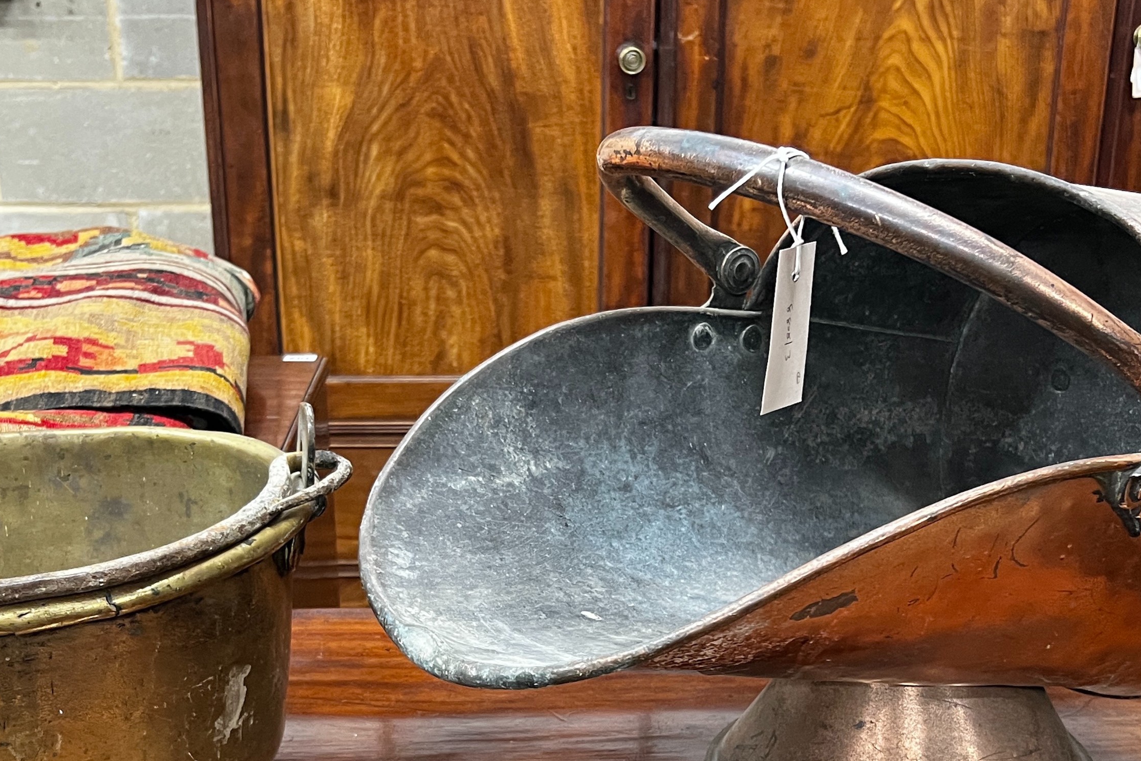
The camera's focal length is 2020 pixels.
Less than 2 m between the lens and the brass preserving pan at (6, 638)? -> Yes
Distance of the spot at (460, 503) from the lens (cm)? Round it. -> Depth: 98 cm.
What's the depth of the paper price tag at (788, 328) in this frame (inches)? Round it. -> I'd say 35 in.
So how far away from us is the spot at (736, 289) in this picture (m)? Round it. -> 1.04 m from the camera.
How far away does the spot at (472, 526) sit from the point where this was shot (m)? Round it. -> That's 0.98 m.
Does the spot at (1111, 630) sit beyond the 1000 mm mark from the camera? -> No
